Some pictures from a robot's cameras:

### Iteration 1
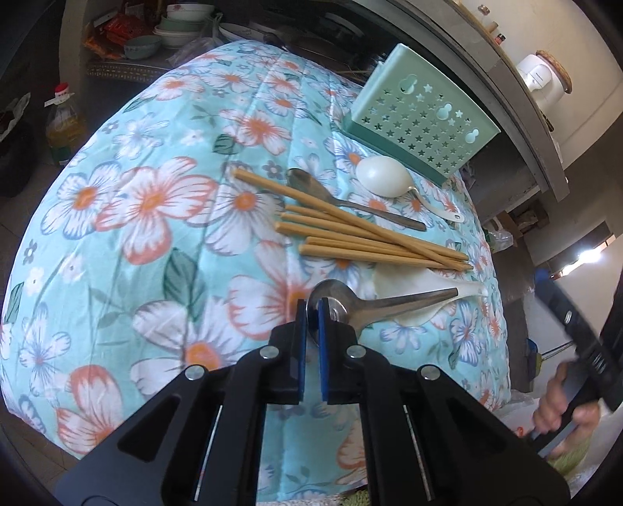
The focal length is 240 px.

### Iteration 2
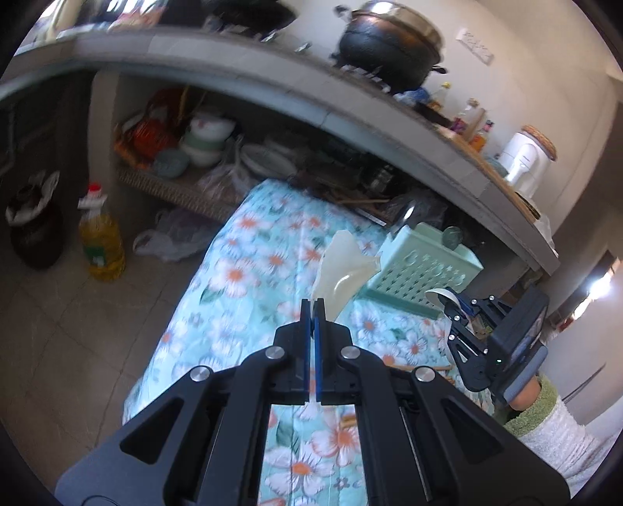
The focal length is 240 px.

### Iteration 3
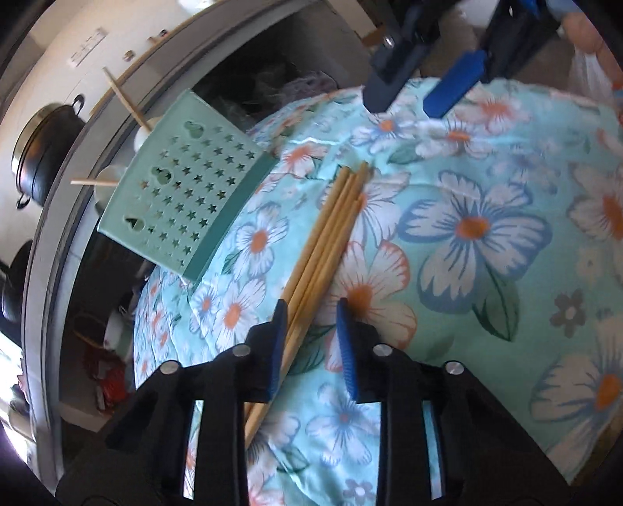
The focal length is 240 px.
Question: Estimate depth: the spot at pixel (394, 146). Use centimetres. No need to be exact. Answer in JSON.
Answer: {"answer_cm": 16}

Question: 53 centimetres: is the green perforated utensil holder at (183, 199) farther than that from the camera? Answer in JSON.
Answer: {"answer": false}

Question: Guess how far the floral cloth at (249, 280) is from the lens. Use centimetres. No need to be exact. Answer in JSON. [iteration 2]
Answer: {"answer_cm": 31}

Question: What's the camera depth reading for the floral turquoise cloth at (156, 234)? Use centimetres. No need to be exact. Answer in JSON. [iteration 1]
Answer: {"answer_cm": 11}

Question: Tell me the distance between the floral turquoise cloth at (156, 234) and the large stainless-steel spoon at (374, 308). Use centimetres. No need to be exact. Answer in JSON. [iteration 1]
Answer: {"answer_cm": 14}

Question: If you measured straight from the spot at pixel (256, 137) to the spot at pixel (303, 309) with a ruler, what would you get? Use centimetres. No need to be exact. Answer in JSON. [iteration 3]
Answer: {"answer_cm": 36}

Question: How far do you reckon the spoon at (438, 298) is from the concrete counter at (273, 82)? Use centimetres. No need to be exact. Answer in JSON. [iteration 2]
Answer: {"answer_cm": 45}

